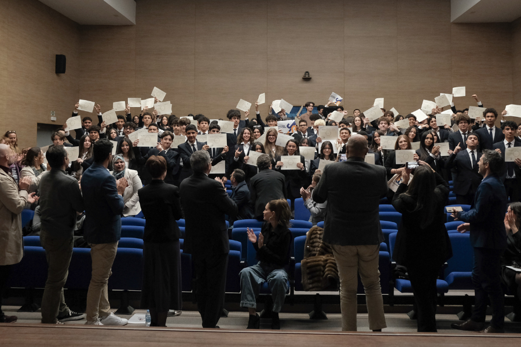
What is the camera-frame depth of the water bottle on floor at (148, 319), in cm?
354.3
